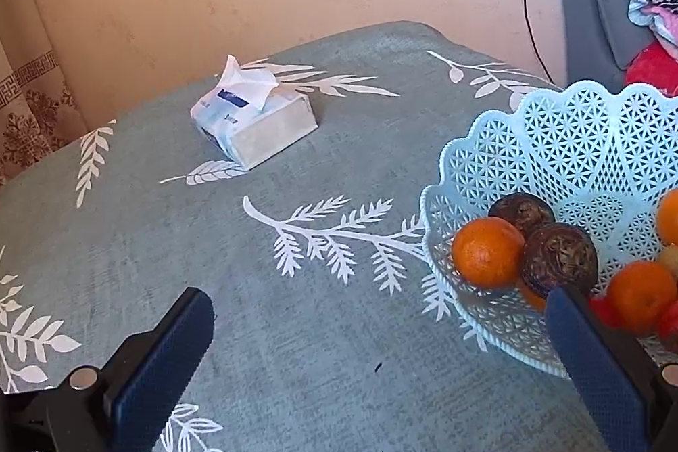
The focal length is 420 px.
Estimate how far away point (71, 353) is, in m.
0.237
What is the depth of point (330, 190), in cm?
34.2
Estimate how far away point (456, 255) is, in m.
0.202
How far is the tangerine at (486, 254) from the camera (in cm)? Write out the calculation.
Physical span ≈ 3.6 cm
Edge pixels: (480, 287), (493, 216)
Apparent span = √((493 − 480)² + (287 − 216)²) = 72 px
Distance = focal length × physical span / apparent span = 420 × 3.6 / 72 = 21.0 cm
